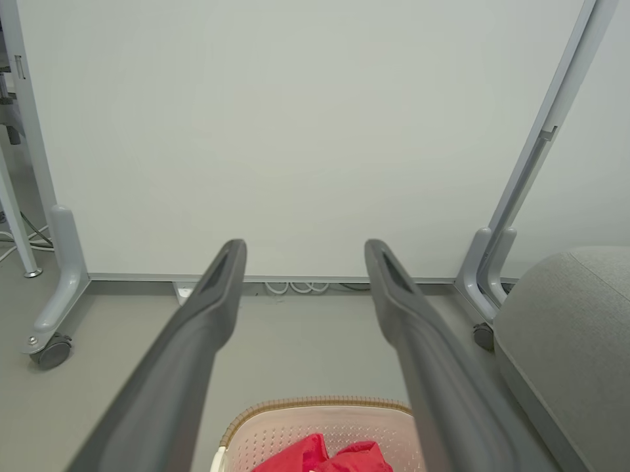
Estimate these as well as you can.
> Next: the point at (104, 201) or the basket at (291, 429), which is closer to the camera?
the basket at (291, 429)
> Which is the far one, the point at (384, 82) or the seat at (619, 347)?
the point at (384, 82)
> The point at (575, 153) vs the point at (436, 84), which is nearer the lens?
the point at (436, 84)
